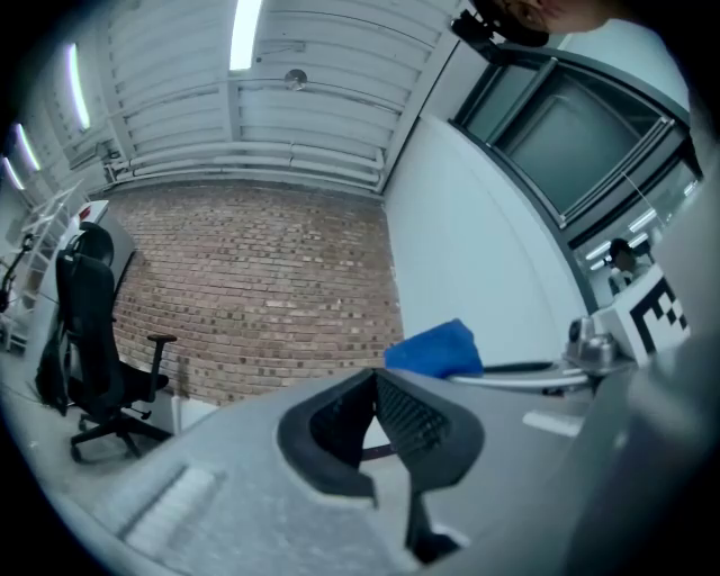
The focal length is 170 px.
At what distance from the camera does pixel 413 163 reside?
1.295 metres

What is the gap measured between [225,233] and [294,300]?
2.836 feet

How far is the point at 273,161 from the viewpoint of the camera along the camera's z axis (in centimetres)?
131.3

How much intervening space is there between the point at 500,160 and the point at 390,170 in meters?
1.323

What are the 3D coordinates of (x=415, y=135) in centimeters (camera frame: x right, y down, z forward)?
(47.1, -139.6, 122.7)

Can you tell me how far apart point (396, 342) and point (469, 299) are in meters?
0.679

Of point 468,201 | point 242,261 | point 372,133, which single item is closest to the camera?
point 468,201

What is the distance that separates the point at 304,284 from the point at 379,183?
4.450ft

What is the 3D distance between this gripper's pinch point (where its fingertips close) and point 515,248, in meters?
0.714

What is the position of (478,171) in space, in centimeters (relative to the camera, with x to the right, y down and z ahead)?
(56.5, -56.9, 65.2)

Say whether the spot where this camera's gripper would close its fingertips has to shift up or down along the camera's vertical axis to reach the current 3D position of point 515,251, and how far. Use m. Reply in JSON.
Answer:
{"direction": "up", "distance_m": 0.184}

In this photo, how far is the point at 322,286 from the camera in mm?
1246

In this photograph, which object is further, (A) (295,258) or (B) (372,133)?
(B) (372,133)

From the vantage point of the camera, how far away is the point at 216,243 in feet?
3.576

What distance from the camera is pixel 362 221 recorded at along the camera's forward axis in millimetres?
1675

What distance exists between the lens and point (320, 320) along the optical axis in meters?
1.137

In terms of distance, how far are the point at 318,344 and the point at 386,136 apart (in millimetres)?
2150

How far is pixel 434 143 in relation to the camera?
982 millimetres

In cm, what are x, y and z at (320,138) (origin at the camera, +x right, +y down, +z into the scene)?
(-48.0, -158.4, 145.1)

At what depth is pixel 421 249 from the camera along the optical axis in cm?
116.2

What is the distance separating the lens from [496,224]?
589 millimetres

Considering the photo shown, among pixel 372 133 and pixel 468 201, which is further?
pixel 372 133

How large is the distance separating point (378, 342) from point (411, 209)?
43.25 inches

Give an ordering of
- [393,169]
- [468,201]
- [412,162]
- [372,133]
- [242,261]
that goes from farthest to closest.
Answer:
[393,169]
[372,133]
[412,162]
[242,261]
[468,201]

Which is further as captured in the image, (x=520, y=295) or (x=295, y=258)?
(x=295, y=258)

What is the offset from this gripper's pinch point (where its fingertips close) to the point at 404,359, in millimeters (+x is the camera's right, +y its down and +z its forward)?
(29, 16, 41)

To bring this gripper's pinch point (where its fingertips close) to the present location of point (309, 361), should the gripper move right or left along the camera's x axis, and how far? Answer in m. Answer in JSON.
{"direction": "left", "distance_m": 0.357}
